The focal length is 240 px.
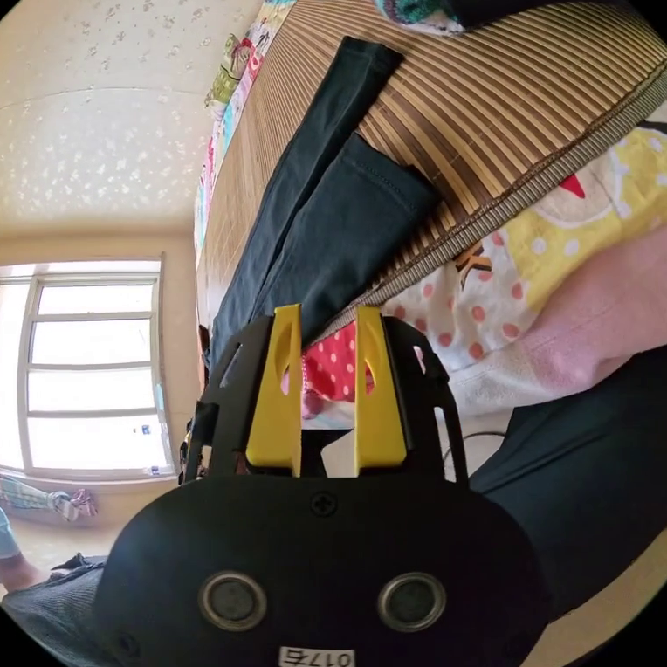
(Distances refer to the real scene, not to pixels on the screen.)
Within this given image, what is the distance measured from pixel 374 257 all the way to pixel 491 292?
80 millimetres

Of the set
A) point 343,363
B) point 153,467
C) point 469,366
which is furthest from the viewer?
point 153,467

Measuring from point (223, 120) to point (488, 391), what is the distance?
1421 millimetres

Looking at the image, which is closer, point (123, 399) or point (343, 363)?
point (343, 363)

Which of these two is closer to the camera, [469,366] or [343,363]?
[469,366]

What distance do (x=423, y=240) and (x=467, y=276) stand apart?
37 mm

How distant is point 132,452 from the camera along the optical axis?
1.307 meters

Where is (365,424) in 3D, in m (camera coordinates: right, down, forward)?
(0.010, 0.027, 0.070)

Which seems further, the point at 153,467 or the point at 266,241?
the point at 153,467

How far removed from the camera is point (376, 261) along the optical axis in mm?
162

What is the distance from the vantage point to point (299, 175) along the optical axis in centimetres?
23.7

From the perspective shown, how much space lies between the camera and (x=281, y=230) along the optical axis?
280 millimetres

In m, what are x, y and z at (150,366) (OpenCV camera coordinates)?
(-1.434, 0.284, 1.586)

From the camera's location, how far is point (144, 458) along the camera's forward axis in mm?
1343

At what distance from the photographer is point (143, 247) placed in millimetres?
1620

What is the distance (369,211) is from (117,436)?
2.159m

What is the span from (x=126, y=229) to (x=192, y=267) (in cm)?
73.7

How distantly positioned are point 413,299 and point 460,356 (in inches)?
1.81

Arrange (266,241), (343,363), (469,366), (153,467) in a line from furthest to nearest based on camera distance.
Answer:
1. (153,467)
2. (266,241)
3. (343,363)
4. (469,366)

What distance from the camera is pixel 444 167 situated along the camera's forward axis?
0.389ft

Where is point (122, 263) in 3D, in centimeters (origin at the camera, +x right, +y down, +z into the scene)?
(-177.8, -56.2, 152.2)

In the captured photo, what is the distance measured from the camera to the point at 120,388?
1.408 meters

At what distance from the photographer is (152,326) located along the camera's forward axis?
1.652 metres
